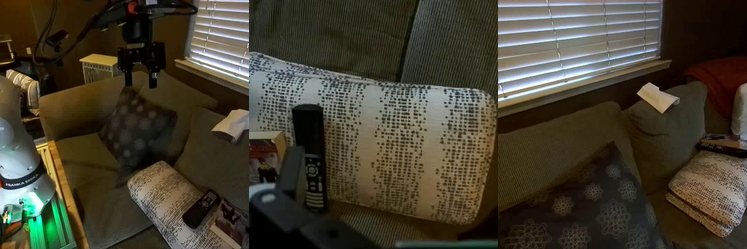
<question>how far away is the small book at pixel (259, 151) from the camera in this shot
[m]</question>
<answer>0.73 m</answer>
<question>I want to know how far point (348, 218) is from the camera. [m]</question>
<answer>0.78 m</answer>
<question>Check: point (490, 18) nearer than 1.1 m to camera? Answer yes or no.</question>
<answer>yes</answer>
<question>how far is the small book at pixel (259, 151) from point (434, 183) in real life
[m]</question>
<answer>0.34 m</answer>
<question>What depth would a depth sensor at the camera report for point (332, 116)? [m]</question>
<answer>0.71 m</answer>
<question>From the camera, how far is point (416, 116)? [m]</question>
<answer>0.71 m</answer>
